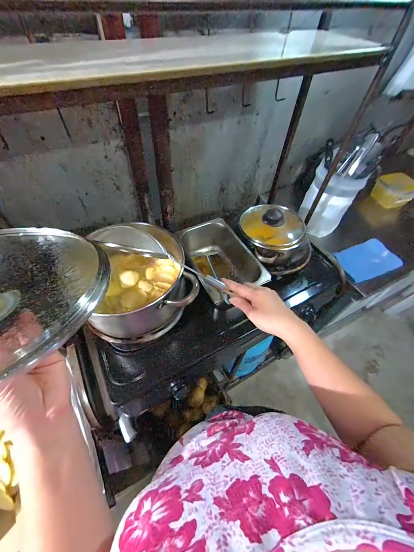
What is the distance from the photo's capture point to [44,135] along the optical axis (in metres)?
0.502

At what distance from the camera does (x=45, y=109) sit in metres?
0.472

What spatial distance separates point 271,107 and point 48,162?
2.203ft

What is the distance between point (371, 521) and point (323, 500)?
0.104 feet

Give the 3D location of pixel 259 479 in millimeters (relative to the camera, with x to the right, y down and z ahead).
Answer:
(49, 192, 214)

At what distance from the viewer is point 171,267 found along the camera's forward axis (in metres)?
0.566

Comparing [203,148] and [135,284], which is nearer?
[135,284]

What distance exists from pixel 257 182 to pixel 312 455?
95.3 cm

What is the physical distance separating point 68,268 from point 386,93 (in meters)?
1.402

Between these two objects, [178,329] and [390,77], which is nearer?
[178,329]

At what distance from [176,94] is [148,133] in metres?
0.114

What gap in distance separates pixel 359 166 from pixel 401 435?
2.791 ft

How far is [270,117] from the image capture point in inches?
29.94

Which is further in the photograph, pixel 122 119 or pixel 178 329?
pixel 178 329

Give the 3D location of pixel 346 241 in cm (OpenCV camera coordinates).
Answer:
(95.3, -23.8, 155.9)

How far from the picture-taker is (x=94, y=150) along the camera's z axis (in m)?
0.574

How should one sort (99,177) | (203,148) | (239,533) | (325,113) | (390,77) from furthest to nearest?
(390,77) → (325,113) → (203,148) → (99,177) → (239,533)

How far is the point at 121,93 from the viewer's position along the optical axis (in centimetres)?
51.1

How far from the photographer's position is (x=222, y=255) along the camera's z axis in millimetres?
701

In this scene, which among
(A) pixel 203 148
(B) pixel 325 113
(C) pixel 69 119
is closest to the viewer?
(C) pixel 69 119

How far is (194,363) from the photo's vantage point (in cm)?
71.2

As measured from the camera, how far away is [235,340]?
0.714 m

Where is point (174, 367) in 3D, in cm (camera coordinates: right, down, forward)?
(-9.8, 27.8, 69.4)
